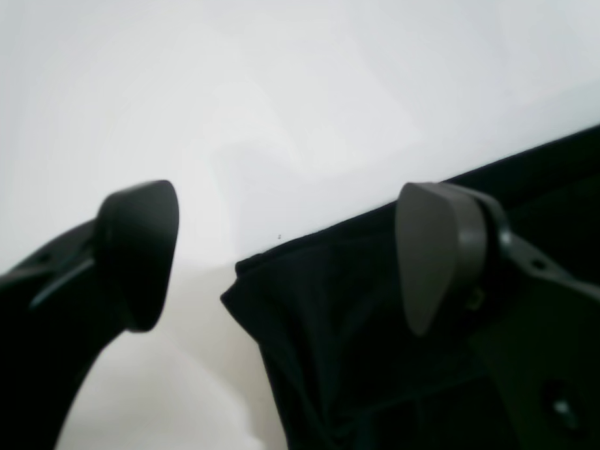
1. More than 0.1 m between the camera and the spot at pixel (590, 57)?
Yep
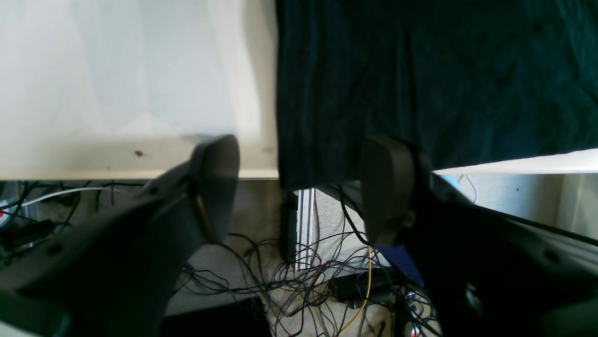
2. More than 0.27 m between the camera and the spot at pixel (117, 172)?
Nope
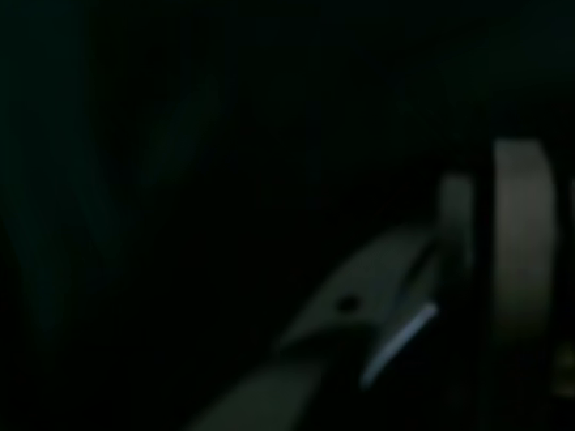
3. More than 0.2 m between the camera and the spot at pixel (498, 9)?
Nope
